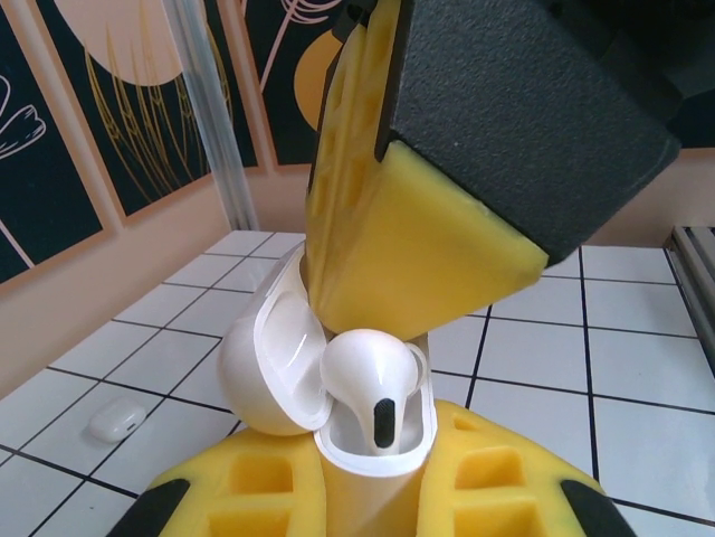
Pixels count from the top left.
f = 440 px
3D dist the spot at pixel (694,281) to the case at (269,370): 0.599 meters
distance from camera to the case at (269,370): 0.065 meters
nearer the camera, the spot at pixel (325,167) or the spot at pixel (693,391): the spot at pixel (325,167)
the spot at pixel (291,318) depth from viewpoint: 0.081 meters
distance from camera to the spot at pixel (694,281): 0.506 meters
